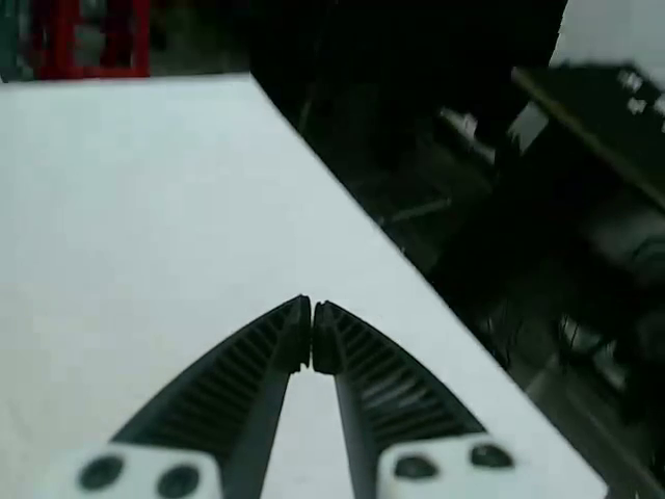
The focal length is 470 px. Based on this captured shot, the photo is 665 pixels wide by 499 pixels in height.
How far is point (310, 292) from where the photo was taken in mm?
425

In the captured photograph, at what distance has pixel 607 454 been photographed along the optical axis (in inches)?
53.45

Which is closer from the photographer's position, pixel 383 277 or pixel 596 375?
pixel 383 277

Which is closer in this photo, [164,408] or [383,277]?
[164,408]

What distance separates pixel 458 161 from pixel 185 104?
1.74m

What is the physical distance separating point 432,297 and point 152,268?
0.27 m

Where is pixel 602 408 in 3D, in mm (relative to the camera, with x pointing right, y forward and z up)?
(814, 1471, -495)

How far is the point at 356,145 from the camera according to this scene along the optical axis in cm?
186.8

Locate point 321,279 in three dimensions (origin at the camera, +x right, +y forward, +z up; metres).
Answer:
(-0.019, 0.441, -0.028)

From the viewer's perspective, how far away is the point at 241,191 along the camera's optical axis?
475mm

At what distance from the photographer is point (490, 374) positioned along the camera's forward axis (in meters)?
0.45

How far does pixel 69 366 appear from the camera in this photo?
30.9 cm

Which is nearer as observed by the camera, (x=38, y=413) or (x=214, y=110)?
(x=38, y=413)

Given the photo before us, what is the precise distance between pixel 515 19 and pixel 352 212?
911mm

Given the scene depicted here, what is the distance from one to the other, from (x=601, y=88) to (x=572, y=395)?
0.90m

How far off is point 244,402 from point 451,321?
40.3cm

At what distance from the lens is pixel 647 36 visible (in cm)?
154.9

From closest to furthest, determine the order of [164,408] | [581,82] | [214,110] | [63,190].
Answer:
[164,408] → [63,190] → [214,110] → [581,82]

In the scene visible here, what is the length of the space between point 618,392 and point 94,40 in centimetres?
209.7

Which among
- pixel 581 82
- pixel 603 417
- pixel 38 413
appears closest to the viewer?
pixel 38 413

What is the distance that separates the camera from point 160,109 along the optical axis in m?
0.51

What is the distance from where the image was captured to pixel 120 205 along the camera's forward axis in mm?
407

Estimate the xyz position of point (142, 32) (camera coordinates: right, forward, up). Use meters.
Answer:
(-0.578, 1.366, 0.630)
